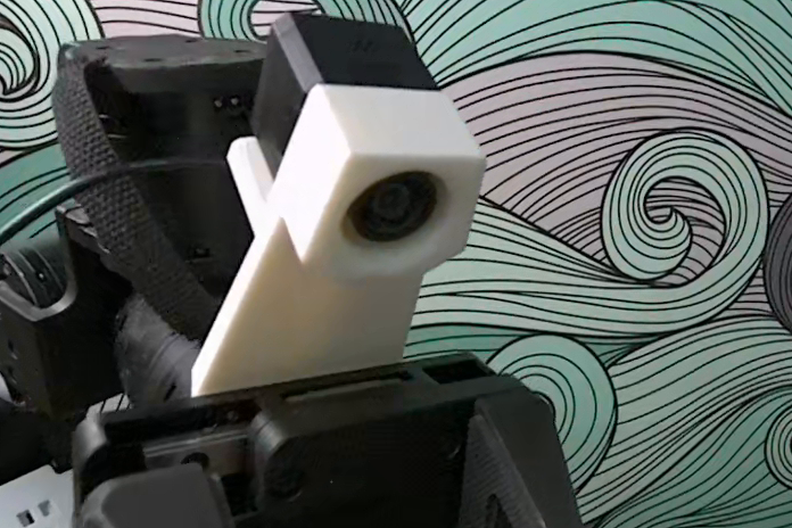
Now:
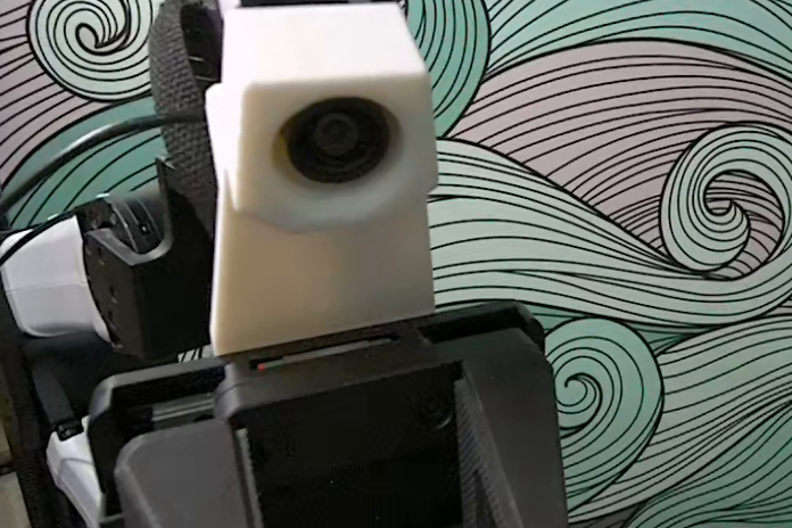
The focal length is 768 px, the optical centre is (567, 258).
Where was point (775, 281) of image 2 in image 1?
[720, 285]
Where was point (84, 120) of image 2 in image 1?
out of view
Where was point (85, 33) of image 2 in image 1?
out of view
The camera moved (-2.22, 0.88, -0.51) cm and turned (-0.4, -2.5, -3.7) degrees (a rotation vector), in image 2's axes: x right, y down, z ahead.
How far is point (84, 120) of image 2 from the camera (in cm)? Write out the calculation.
Same point in image 1: out of view, so can't triangulate
Estimated depth ~ 61.9 cm
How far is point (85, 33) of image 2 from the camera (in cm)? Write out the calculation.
Same point in image 1: out of view, so can't triangulate
Estimated depth ~ 60.7 cm
